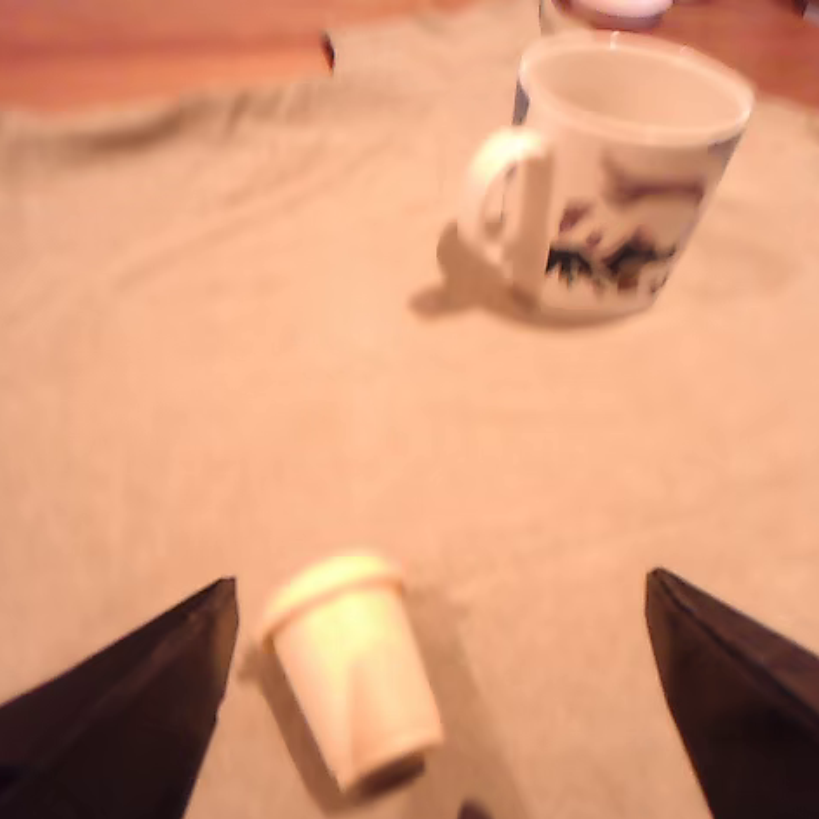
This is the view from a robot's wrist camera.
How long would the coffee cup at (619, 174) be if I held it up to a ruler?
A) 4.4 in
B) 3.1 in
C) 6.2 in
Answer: A)
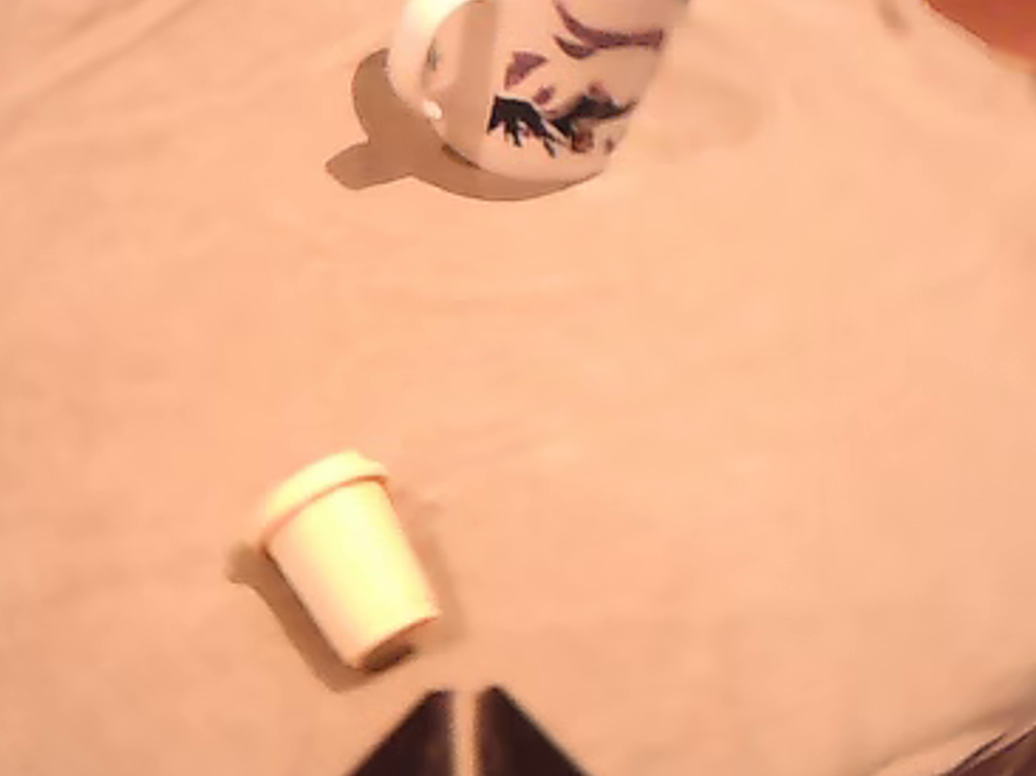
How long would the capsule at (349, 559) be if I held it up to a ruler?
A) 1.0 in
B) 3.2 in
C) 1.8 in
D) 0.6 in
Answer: C)
